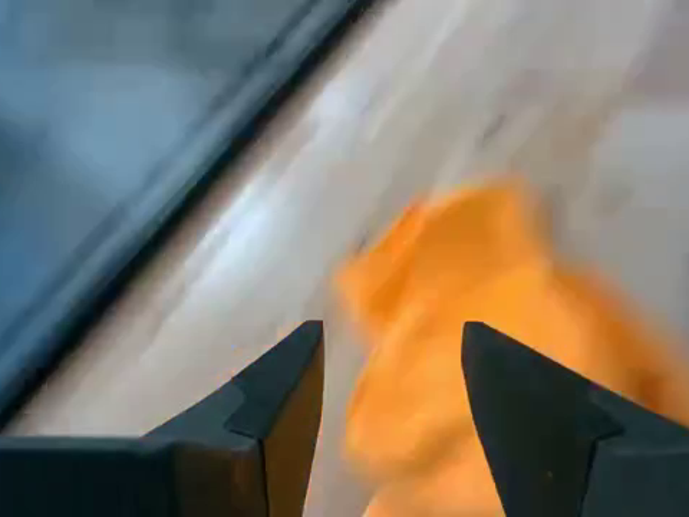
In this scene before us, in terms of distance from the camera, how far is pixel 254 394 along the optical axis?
0.07 m

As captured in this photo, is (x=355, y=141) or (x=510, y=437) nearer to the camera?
(x=510, y=437)

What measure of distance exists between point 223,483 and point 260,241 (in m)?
0.30

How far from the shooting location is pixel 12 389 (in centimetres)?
33.3

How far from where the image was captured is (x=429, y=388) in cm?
20.7

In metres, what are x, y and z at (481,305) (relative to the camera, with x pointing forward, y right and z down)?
(0.228, 0.068, 0.023)

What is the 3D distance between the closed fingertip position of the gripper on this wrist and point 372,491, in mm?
145

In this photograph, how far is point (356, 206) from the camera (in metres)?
0.33

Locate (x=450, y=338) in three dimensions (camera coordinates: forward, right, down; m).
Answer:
(0.223, 0.051, 0.038)

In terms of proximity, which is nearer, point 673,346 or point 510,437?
point 510,437

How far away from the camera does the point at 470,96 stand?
35.4 cm

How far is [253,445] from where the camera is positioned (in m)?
0.06

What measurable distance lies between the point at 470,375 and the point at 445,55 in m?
0.36

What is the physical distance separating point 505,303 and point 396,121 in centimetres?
19.6

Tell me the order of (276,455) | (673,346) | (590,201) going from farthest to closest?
(590,201) → (673,346) → (276,455)

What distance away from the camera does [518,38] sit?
37.4 centimetres

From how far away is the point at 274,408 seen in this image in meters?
0.07

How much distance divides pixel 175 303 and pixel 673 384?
0.30m

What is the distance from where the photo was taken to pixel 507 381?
81 mm

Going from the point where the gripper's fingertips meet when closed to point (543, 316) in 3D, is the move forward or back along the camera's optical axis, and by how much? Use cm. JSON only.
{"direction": "forward", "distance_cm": 9.9}

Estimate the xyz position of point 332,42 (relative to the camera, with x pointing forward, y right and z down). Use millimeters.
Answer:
(463, -12, -214)

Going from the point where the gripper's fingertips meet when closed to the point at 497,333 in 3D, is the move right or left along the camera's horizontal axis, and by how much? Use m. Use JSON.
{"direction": "right", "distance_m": 0.020}

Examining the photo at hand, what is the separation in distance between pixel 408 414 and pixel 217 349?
0.15m

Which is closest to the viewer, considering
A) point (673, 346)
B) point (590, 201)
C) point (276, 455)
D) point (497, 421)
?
point (276, 455)

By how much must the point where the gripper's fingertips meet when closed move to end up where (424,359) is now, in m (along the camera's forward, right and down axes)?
(0.108, 0.026, 0.027)

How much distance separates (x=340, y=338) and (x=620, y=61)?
0.28m

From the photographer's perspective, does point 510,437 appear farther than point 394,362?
No
